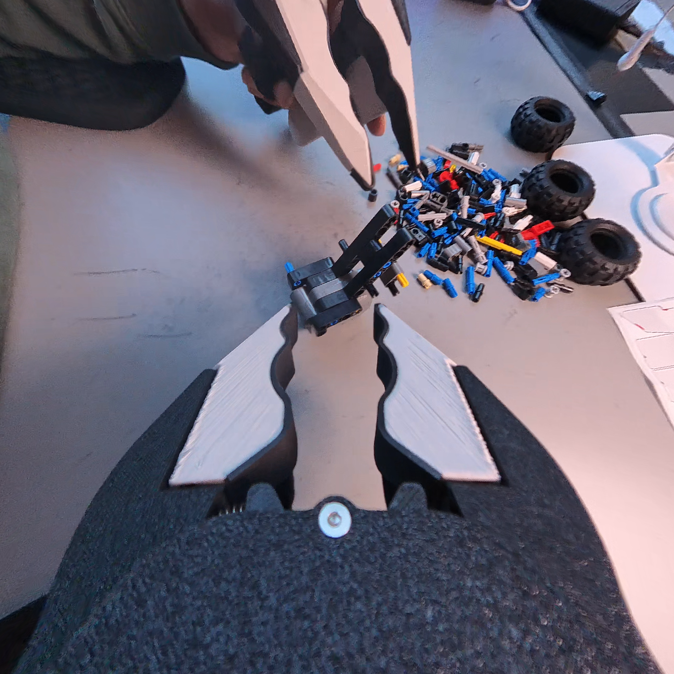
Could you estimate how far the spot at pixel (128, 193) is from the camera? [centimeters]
It's roughly 23.3 cm from the lens.

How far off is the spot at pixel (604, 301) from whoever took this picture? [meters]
0.230 m from the camera.

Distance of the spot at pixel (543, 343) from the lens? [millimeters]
213 mm or so.

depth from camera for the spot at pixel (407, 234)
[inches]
Depth: 5.6 in.

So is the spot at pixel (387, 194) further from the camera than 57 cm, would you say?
No.

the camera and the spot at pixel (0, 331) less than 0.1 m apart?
No.

